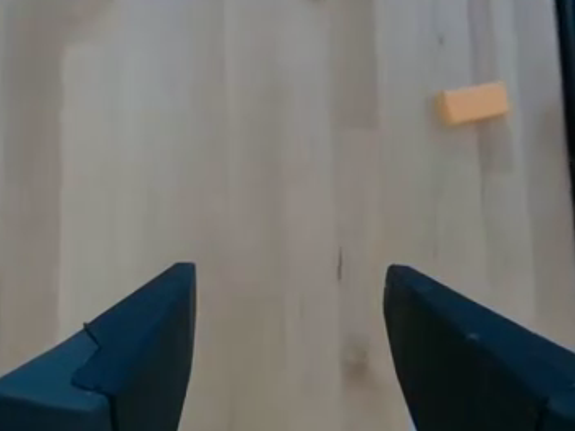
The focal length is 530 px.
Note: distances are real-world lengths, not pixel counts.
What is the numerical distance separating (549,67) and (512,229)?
16.8cm

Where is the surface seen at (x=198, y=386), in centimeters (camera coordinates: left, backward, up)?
(7.5, -44.1, -14.2)

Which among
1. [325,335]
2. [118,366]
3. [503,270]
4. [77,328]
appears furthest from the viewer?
[503,270]

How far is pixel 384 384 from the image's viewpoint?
474 millimetres

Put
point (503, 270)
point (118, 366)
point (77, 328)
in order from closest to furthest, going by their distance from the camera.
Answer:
point (118, 366)
point (77, 328)
point (503, 270)

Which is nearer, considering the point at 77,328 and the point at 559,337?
the point at 77,328

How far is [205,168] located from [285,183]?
0.236ft

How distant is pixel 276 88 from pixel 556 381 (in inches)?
17.16

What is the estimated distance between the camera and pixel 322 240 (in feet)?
1.55

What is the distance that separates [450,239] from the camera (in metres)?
0.50

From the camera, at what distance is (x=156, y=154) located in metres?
0.45

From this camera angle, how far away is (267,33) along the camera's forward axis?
0.48 metres

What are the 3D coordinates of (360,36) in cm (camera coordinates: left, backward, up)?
(-6.7, -50.0, 16.8)

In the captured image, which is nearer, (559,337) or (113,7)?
(113,7)

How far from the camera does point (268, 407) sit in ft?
1.48

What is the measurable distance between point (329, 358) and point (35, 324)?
24.8 cm

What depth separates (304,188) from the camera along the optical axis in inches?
18.71

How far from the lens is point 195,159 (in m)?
0.46

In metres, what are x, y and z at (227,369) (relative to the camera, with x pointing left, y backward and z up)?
(0.051, -0.447, -0.130)

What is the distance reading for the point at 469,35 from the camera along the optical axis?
1.718 ft

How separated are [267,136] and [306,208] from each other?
0.07 meters

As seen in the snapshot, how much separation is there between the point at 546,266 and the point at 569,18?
248 millimetres

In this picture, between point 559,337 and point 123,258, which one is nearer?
point 123,258
